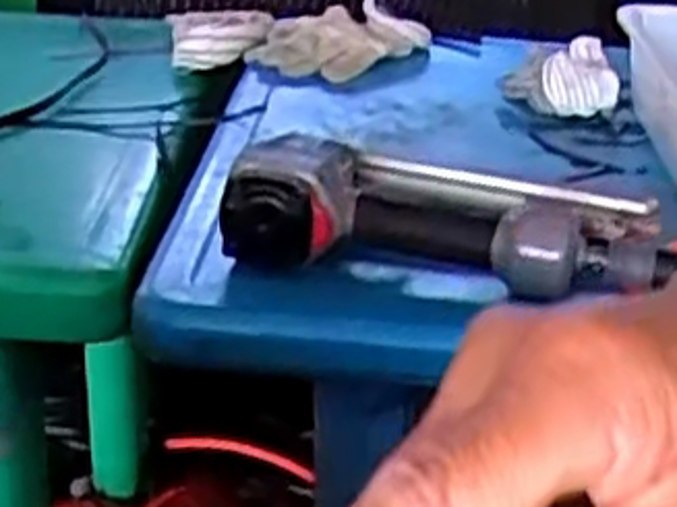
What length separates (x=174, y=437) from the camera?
145.2 centimetres

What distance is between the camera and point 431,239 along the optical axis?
0.771m

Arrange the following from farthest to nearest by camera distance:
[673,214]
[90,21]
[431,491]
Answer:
[90,21] > [673,214] > [431,491]

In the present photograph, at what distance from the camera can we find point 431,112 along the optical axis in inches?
42.18

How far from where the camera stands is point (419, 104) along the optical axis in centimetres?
109.3

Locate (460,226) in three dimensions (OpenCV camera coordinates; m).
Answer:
(0.071, -0.016, 0.774)

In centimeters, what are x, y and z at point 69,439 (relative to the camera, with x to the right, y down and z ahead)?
(-30.3, 21.1, 154.4)

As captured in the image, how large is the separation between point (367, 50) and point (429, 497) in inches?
38.19

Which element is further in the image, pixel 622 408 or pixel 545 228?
pixel 545 228

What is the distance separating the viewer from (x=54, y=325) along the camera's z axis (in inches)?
31.31

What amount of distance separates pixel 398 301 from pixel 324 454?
0.477ft

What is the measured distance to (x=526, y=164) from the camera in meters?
0.960

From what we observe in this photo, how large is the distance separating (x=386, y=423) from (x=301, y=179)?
0.155 meters

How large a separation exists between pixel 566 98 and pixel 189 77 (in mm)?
319

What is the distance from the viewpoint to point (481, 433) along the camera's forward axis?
220 millimetres

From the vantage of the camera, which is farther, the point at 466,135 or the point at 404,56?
the point at 404,56

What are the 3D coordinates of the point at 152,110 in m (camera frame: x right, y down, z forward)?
(-0.150, -0.115, 1.100)

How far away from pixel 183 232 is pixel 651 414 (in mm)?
617

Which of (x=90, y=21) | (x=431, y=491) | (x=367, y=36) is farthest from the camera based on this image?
(x=90, y=21)

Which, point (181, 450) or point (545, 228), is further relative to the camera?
point (181, 450)

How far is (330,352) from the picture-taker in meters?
0.734

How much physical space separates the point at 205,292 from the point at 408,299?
11.4 cm

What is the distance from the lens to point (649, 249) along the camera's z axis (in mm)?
743
